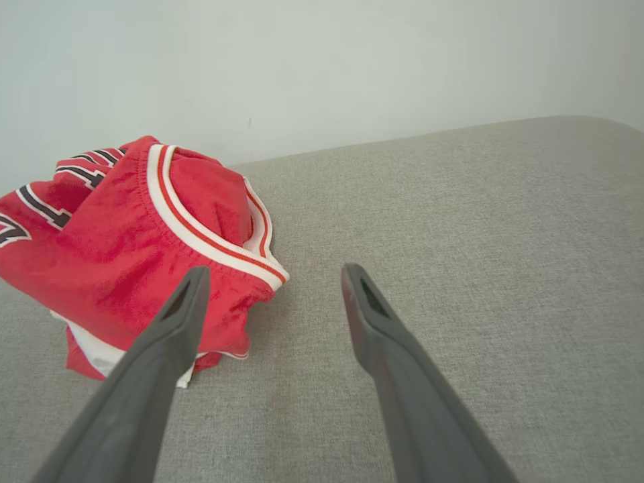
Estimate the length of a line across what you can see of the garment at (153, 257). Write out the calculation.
True size: about 17.4 cm
Endpoints: (26, 293), (271, 225)
Apparent size = sqrt((271 - 26)^2 + (293 - 225)^2) = 254 px
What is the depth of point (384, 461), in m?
0.164
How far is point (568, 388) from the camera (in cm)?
16.9
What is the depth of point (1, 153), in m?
0.627
